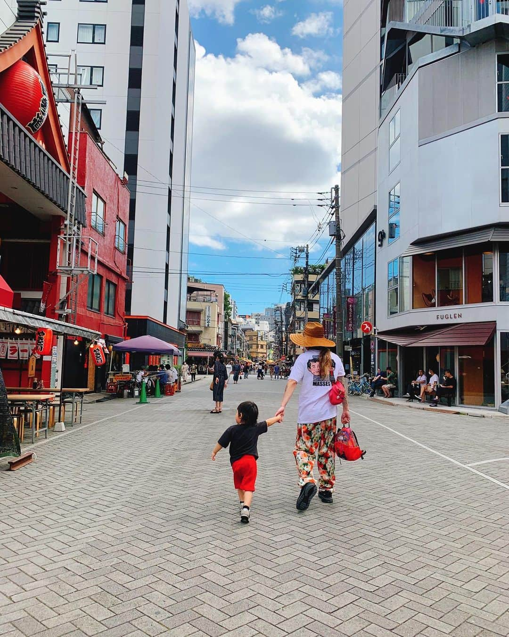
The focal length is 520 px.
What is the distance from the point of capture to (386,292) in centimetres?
2888

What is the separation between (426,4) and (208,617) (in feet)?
96.6

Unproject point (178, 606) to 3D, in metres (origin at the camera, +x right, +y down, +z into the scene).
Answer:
(-0.49, 1.88, 3.41)

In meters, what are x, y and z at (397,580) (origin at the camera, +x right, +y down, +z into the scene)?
(1.06, 1.96, 3.89)

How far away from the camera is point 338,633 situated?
10.2ft

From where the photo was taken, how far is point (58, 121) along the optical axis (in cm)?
1808

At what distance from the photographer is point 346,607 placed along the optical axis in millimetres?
3436

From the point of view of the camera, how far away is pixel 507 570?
13.5 feet

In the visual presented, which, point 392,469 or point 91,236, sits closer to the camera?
point 392,469

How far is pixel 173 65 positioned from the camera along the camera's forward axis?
49.9 meters

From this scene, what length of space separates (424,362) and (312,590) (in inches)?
860

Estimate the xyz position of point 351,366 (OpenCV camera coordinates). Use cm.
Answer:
(844, 417, 4541)

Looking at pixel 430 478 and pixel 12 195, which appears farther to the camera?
pixel 12 195

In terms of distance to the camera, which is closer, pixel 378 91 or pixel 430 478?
pixel 430 478

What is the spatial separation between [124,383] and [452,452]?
17484 mm

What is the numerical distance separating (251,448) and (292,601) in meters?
1.93

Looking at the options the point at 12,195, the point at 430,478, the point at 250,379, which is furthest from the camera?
the point at 250,379

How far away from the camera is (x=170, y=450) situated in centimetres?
952

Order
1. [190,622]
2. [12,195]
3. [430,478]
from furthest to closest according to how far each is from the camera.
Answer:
[12,195] > [430,478] > [190,622]

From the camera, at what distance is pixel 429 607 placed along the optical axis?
3.46m

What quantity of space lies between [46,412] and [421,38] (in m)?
25.7

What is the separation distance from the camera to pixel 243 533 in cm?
487

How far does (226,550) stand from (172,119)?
168ft
